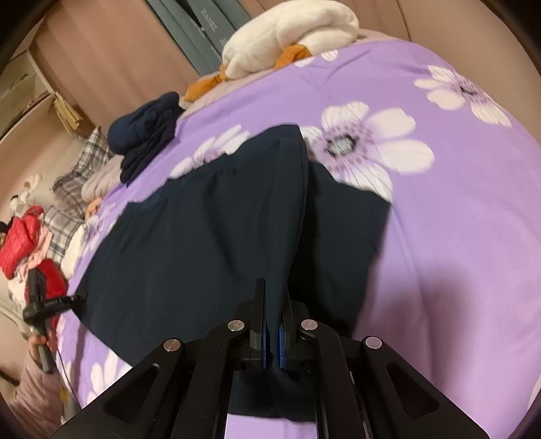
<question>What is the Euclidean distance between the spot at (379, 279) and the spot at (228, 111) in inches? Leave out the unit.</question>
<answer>21.1</answer>
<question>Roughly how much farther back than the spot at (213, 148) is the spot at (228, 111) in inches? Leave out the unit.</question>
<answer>2.6</answer>
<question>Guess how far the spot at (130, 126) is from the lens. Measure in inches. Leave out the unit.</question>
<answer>20.3</answer>
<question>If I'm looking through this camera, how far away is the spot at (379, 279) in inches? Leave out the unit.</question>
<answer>5.2</answer>
